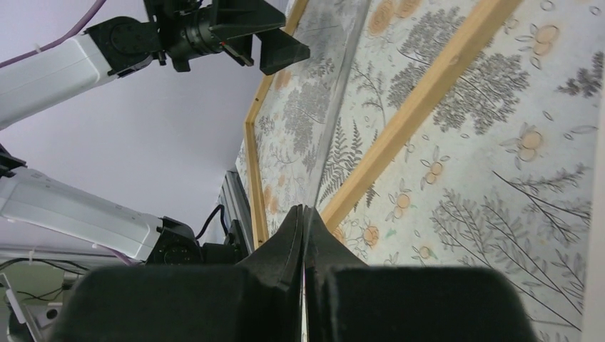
Where along the depth axis is point [110, 105], counting from the camera?
approximately 64.2 centimeters
Which has the lower depth value, point [221, 115] or point [404, 298]?
point [404, 298]
Let me know the depth of point [179, 130].
approximately 71.1 centimeters
